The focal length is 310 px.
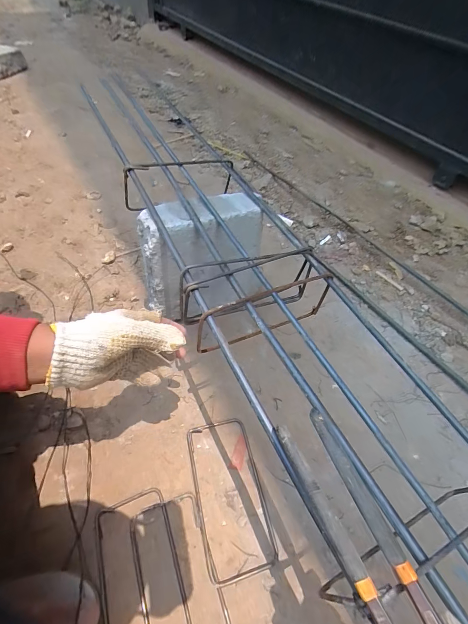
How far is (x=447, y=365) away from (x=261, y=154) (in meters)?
0.811

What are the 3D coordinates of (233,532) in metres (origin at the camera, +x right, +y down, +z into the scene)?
(0.000, 0.300, 0.418)

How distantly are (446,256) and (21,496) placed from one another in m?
0.966

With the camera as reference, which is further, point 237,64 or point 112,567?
point 237,64

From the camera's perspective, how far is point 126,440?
483mm

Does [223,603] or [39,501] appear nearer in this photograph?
[223,603]

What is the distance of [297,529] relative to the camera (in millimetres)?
423

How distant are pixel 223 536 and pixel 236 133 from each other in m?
1.168

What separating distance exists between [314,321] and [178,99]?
126.3 centimetres

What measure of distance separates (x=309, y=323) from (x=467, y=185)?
670 mm

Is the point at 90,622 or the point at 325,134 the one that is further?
the point at 325,134

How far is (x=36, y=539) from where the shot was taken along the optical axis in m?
0.401

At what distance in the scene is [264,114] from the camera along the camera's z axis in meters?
1.185

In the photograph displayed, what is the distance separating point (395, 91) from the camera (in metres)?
1.058

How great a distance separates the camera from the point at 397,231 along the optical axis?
0.791 m

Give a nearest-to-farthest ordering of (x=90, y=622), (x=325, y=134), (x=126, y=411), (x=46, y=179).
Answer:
(x=90, y=622)
(x=126, y=411)
(x=46, y=179)
(x=325, y=134)

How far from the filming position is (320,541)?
413mm

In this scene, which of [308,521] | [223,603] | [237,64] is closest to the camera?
[223,603]

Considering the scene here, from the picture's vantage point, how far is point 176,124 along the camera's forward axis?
1.114 meters

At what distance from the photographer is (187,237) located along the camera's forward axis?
463 mm

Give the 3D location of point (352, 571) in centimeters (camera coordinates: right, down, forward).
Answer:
(8.3, 18.2, 21.6)

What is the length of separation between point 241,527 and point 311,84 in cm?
135.8

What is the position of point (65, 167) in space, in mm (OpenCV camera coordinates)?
(-529, -455, 966)
